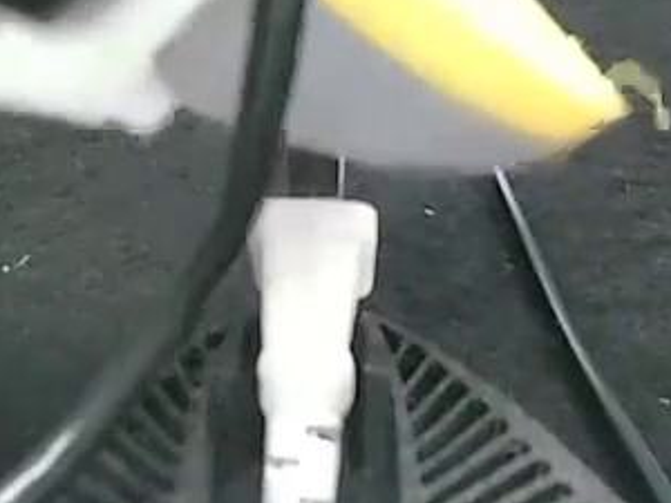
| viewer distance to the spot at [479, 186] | 21.2 centimetres. |
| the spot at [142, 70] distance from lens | 8.9 centimetres. |
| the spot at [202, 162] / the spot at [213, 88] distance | 11.4 centimetres. |
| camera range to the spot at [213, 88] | 9.2 centimetres. |
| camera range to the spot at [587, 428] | 19.4 centimetres. |
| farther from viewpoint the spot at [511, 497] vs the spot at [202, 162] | The spot at [202, 162]. |
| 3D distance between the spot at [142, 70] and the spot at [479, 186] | 13.1 centimetres. |
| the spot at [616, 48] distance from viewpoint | 23.3 centimetres. |
